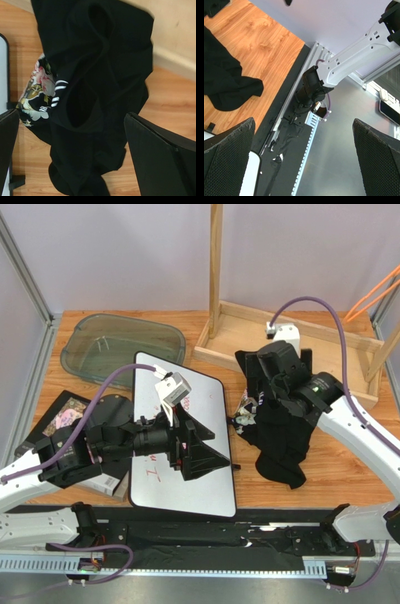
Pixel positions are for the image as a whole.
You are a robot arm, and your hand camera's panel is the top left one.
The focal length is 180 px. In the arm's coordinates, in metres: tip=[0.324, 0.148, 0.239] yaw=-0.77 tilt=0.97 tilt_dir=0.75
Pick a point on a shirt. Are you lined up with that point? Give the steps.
Shirt: pixel (97, 80)
Where the gripper would land if it went straight down: (67, 115)
Error right in the picture ≈ 0.047 m
Error up in the picture ≈ 0.053 m
Picture right, in the arm's axes = (cos(yaw), sin(yaw)) = (cos(-0.77), sin(-0.77)) = (0.718, -0.696)
Picture up, in the arm's axes = (-sin(yaw), cos(yaw)) = (0.696, 0.718)
Move = error right × picture right + error up × picture up = 0.047 × (0.718, -0.696) + 0.053 × (0.696, 0.718) = (0.071, 0.005) m
Goal = tip + move = (0.324, 0.148) + (0.071, 0.005) = (0.395, 0.153) m
Length of the move = √(0.071² + 0.005²) = 0.071 m
Lined up (within 0.02 m)? 0.071 ≥ 0.02, so no
